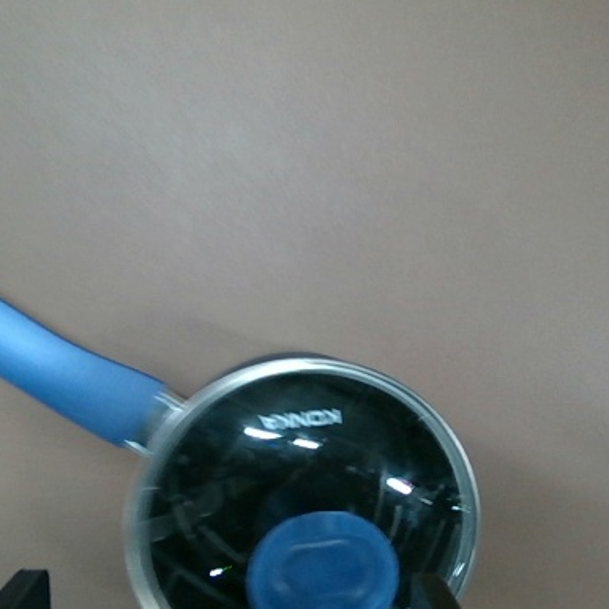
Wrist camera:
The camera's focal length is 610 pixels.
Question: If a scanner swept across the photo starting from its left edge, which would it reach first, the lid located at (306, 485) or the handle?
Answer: The handle.

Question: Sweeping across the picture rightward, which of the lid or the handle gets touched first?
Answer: The handle.

